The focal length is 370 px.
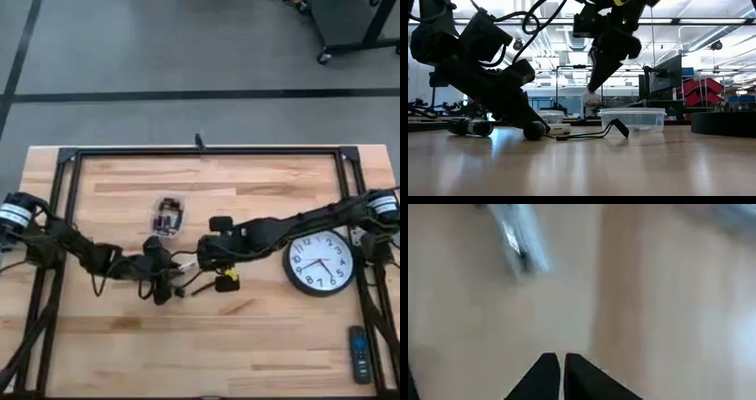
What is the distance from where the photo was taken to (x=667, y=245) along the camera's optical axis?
8.91 inches

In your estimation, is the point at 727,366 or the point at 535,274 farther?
the point at 727,366

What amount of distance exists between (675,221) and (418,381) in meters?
0.170

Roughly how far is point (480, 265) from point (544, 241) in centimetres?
3.7

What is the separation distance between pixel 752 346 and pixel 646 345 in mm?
71

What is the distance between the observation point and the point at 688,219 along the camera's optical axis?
0.766 feet

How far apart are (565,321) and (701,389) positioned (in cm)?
9.0

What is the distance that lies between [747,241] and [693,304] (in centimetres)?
5.8

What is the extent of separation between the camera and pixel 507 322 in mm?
187

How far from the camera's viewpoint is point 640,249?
0.219 meters

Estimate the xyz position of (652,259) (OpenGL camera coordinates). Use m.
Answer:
(0.040, 0.024, -0.221)

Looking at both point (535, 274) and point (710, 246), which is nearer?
point (535, 274)

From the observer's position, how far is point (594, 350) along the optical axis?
0.662 feet

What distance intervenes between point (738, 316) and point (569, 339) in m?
0.109

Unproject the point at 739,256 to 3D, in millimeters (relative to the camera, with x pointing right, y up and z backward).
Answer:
(97, 28, -243)

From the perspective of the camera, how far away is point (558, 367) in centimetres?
9.5

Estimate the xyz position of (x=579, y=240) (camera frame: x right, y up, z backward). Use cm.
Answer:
(-0.2, 3.4, -20.7)

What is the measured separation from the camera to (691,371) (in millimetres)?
221

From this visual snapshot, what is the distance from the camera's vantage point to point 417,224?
0.582 feet

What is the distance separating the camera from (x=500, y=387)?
0.181m

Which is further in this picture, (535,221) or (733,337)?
(733,337)
